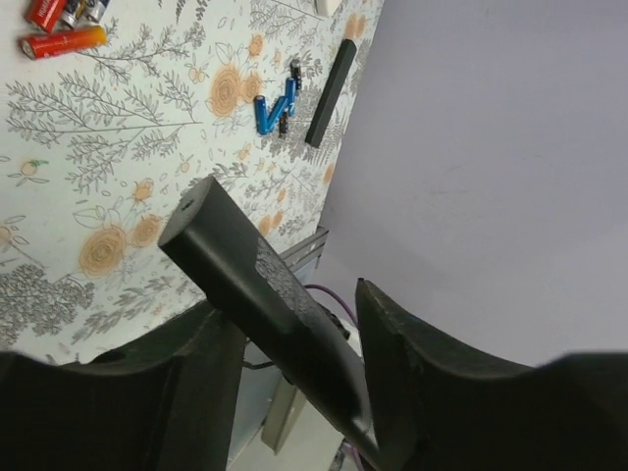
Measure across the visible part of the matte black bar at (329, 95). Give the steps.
Actual size ≈ 14.9 cm
Edge pixels: (311, 144), (351, 41)
Apparent size = √((351 − 311)² + (144 − 41)²) = 110 px
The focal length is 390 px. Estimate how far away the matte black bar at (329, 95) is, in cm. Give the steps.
Depth = focal length × actual size / apparent size = 390 × 14.9 / 110 = 52.8 cm
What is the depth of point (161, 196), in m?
0.32
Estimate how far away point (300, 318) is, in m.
0.12
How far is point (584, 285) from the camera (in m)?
0.64
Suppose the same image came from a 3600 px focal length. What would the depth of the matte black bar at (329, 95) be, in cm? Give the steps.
Depth = focal length × actual size / apparent size = 3600 × 14.9 / 110 = 487.6 cm
